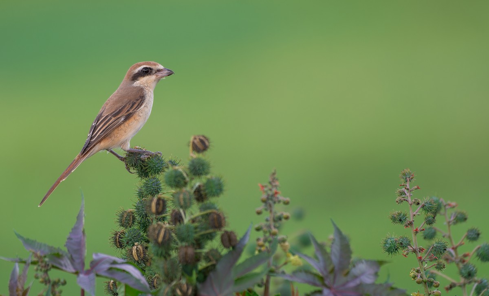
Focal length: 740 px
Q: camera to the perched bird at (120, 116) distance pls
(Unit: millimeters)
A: 685 millimeters
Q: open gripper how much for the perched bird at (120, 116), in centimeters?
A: 7 centimeters
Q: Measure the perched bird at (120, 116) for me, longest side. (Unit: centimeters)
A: 17 centimeters
